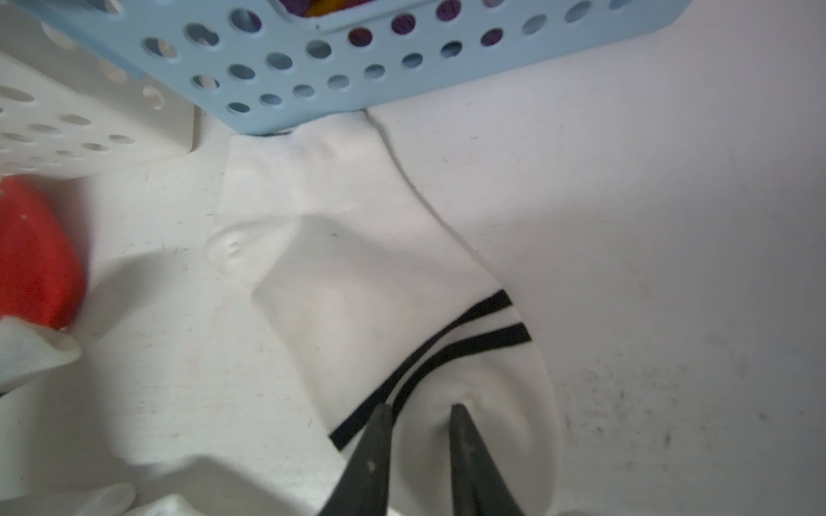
(1) Is the strip of image to the left of the blue basket at pixel (271,69) wider than the strip to its right?
Solution: no
(2) Which way, left or right, should the robot turn its wrist to bring the blue basket at pixel (271,69) to the middle of the picture?
Solution: left
